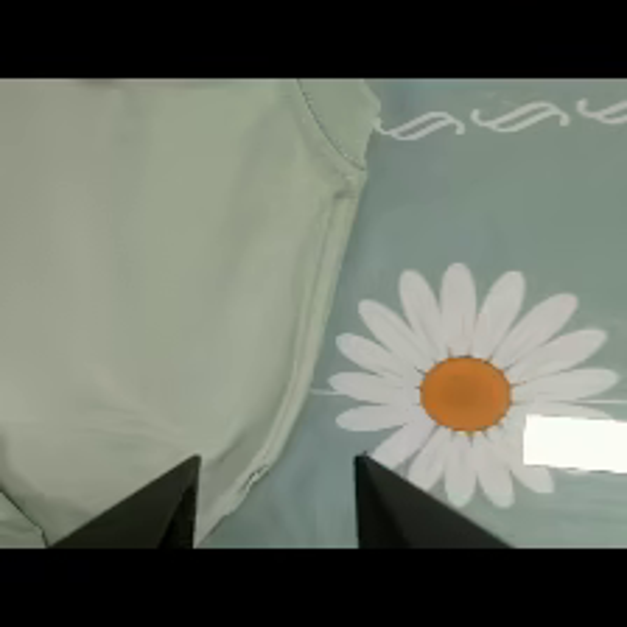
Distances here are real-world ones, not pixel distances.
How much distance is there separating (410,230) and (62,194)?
160 millimetres

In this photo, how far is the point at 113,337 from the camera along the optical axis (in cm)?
33.3

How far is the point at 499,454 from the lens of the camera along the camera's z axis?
30.4 centimetres

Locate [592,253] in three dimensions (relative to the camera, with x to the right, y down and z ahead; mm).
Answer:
(125, -37, 251)

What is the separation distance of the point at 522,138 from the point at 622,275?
0.223ft

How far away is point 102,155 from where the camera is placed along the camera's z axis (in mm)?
284

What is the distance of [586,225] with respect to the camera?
247 mm

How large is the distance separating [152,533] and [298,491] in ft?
0.705

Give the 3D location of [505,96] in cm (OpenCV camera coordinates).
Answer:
(8.4, -9.1, 23.3)

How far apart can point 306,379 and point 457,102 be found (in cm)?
14.0

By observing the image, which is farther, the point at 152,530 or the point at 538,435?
the point at 538,435

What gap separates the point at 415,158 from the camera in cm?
25.1

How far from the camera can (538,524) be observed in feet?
1.035

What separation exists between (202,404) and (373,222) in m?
0.134

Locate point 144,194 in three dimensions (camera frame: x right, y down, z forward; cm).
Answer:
(-5.8, -7.0, 28.9)

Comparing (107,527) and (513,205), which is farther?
(513,205)

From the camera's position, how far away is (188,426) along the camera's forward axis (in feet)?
1.144

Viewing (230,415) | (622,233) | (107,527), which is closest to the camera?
(107,527)

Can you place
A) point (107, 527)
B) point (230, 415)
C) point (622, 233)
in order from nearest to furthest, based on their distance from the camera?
1. point (107, 527)
2. point (622, 233)
3. point (230, 415)

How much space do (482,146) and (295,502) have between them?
207 millimetres

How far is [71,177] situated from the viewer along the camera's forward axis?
0.294m

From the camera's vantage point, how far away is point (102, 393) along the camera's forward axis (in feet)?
1.164
